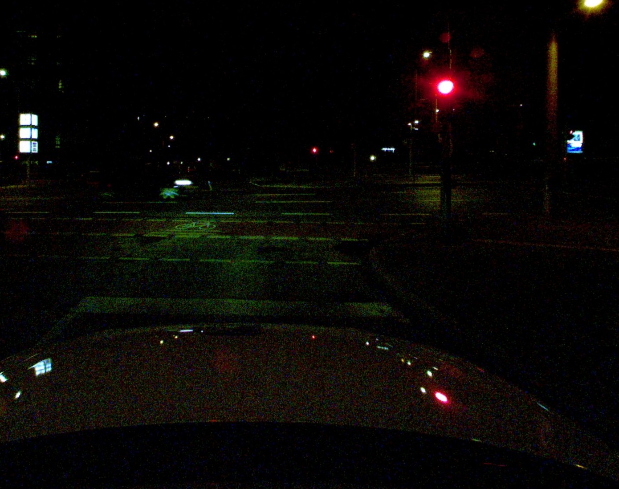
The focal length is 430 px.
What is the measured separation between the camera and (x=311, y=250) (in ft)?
26.6

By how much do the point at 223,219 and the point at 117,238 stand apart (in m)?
3.65

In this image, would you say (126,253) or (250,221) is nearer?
(126,253)

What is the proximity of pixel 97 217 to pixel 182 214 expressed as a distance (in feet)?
8.17

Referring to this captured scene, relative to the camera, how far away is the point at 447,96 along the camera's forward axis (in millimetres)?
8845

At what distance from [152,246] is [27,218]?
5991mm

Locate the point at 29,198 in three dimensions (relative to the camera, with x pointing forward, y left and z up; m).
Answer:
(18.76, 13.45, 1.91)

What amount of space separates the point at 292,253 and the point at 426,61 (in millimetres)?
48388

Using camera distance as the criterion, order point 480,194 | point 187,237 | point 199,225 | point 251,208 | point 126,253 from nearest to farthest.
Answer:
point 126,253, point 187,237, point 199,225, point 251,208, point 480,194

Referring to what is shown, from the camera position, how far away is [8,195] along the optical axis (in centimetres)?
2147

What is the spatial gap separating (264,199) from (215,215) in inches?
218

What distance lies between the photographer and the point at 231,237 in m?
9.04

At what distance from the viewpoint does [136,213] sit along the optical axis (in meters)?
12.7

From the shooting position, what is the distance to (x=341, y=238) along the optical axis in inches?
372

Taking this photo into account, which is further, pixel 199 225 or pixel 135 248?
pixel 199 225

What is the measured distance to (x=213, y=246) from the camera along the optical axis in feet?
26.3

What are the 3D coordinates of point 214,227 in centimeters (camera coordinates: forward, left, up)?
(1025, 226, 34)

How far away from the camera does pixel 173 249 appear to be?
7650 mm

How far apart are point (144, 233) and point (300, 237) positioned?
3373 millimetres

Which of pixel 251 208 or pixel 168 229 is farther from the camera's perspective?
pixel 251 208

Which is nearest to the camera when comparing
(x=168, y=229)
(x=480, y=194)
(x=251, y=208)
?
(x=168, y=229)

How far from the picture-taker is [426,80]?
4962cm

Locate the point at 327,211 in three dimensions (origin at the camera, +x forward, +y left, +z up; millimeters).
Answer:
(14135, -519, 1009)
